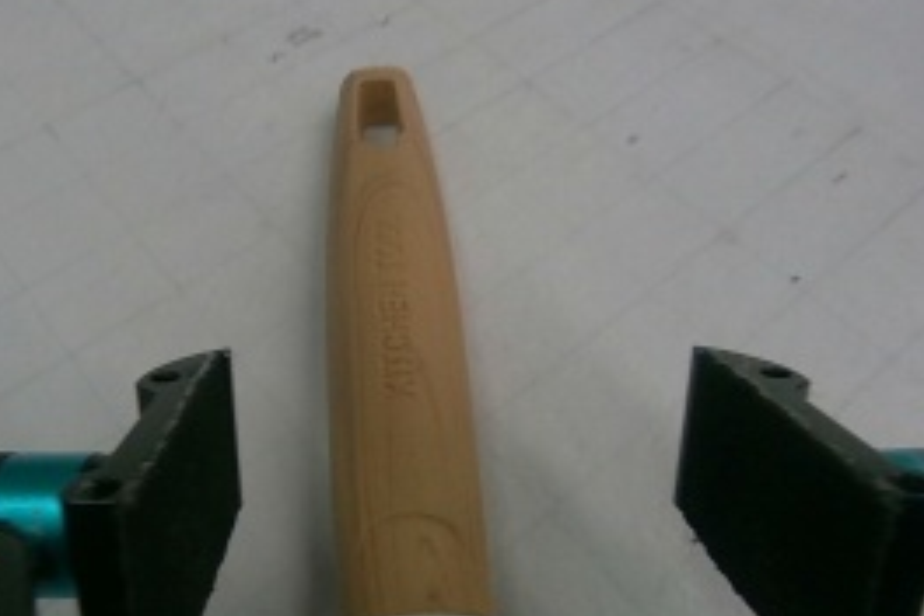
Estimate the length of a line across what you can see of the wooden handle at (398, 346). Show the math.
Real size ~ 2.1 cm
Edges: (329, 353), (458, 340)
Apparent size = sqrt((458 - 329)**2 + (353 - 340)**2) = 130 px
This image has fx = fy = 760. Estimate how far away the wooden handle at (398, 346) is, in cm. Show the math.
Distance from the camera = focal length * real size / apparent size = 760 * 2.1 / 130 = 12.3 cm
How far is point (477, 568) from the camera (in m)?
0.106
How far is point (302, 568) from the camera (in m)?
0.123
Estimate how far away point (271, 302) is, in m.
0.148
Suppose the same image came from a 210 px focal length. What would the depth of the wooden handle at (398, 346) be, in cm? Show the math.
Distance from the camera = focal length * real size / apparent size = 210 * 2.1 / 130 = 3.4 cm
